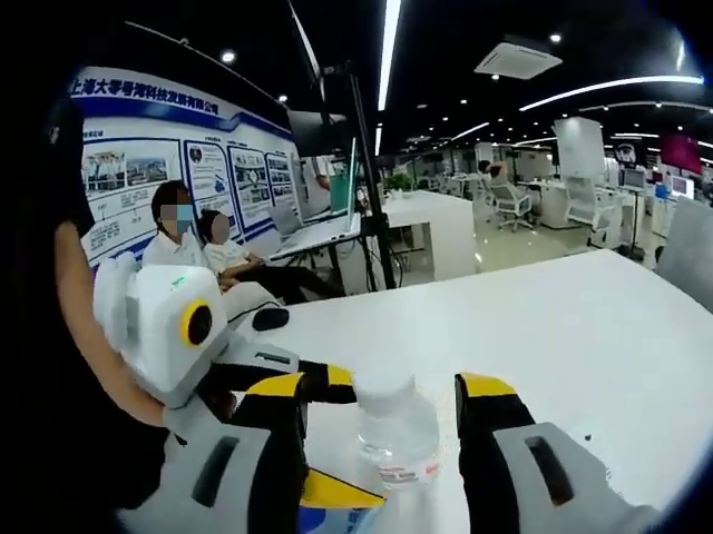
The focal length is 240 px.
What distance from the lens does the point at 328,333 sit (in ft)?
1.531

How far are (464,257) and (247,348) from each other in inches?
84.81

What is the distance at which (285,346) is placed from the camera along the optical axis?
1.444 ft

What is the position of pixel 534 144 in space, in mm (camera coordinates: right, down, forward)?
(3843, -3152, 4230)

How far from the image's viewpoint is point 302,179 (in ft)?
14.309

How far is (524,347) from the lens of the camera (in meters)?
0.317

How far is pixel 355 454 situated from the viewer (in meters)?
0.215

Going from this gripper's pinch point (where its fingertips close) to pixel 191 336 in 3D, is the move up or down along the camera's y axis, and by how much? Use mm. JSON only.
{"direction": "up", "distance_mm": 22}

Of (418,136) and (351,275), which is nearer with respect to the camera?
(351,275)

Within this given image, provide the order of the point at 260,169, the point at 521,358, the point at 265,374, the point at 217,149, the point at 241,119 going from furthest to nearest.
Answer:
1. the point at 260,169
2. the point at 241,119
3. the point at 217,149
4. the point at 521,358
5. the point at 265,374

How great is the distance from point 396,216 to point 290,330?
1.630m

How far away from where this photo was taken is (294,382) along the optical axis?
9.2 cm

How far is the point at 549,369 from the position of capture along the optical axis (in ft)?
0.845

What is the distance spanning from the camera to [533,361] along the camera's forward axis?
0.285 meters

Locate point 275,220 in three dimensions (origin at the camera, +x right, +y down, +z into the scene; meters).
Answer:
(-1.176, -0.590, 2.498)

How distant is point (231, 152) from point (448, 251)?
2.744 metres

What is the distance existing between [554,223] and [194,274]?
13.912 ft

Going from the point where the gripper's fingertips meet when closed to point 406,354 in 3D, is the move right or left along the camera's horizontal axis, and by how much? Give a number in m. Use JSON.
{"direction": "right", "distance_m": 0.035}

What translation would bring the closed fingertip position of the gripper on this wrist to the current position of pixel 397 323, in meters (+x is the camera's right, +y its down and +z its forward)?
(0.027, 0.047, 0.335)

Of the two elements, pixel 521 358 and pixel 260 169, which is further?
pixel 260 169

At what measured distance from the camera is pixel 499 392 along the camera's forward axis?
80 mm

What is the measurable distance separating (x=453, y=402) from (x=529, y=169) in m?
5.971

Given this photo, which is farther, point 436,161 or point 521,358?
point 436,161

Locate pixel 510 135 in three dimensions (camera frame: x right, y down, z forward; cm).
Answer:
(337.3, -348.0, 455.7)

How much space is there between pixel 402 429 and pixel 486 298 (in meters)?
0.441

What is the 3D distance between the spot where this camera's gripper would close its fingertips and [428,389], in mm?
207

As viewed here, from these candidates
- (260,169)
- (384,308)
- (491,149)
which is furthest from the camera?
(491,149)
